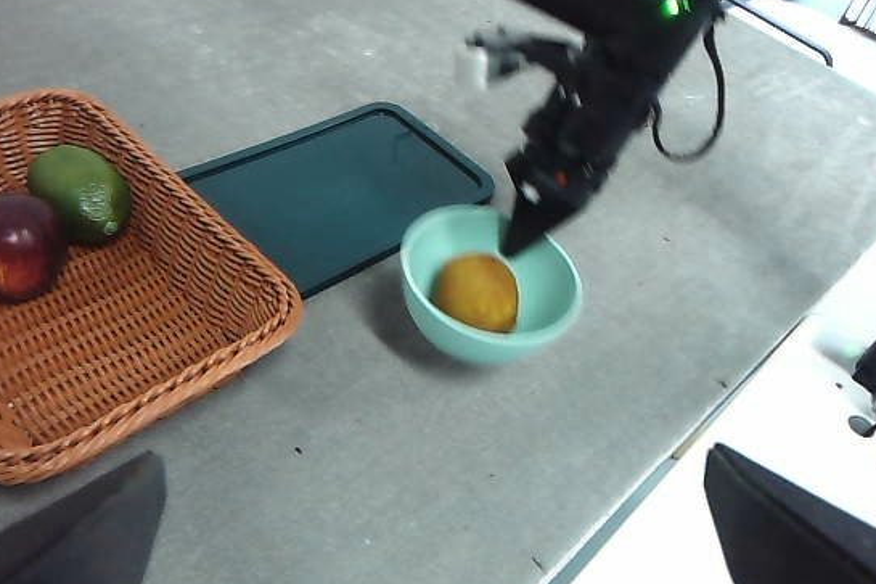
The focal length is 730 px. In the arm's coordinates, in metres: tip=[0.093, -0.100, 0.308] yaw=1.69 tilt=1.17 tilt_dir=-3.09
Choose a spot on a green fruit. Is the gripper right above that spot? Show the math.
Green fruit: at (81, 185)
Going straight down, the gripper lands: below the image
Gap right in the image ≈ -0.205 m
Gap up in the image ≈ 0.330 m
Image right, in the arm's axes = (cos(yaw), sin(yaw)) = (cos(1.69), sin(1.69)) = (-0.119, 0.993)
Image up, in the arm's axes = (-sin(yaw), cos(yaw)) = (-0.993, -0.119)
Move = gap right × image right + gap up × image up = -0.205 × (-0.119, 0.993) + 0.330 × (-0.993, -0.119) = (-0.303, -0.243) m
Goal = tip + move = (0.093, -0.100) + (-0.303, -0.243) = (-0.210, -0.343) m
Length of the move = √((-0.303)² + (-0.243)²) = 0.388 m
Lined up (within 0.02 m)? 0.388 ≥ 0.02, so no
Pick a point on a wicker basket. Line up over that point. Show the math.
Wicker basket: at (153, 316)
Going straight down, the gripper lands: below the image
Gap right in the image ≈ -0.151 m
Gap up in the image ≈ 0.274 m
Image right, in the arm's axes = (cos(yaw), sin(yaw)) = (cos(1.69), sin(1.69)) = (-0.119, 0.993)
Image up, in the arm's axes = (-sin(yaw), cos(yaw)) = (-0.993, -0.119)
Move = gap right × image right + gap up × image up = -0.151 × (-0.119, 0.993) + 0.274 × (-0.993, -0.119) = (-0.254, -0.183) m
Goal = tip + move = (0.093, -0.100) + (-0.254, -0.183) = (-0.161, -0.283) m
Length of the move = √((-0.254)² + (-0.183)²) = 0.313 m
Already lined up (within 0.02 m)? 0.313 ≥ 0.02, so no
